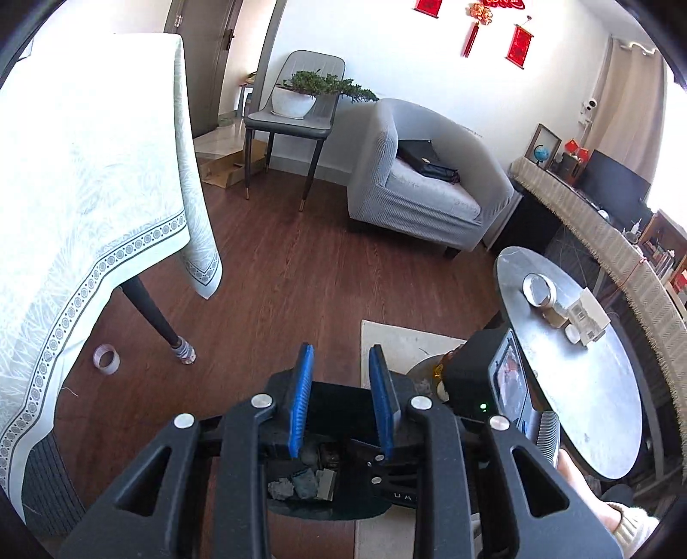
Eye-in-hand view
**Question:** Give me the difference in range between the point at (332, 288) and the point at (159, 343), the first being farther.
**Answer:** 34.5 cm

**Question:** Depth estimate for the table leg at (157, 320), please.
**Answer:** 45.5 cm

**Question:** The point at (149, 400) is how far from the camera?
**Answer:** 50.1 cm

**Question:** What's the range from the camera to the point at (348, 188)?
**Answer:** 124.7 cm

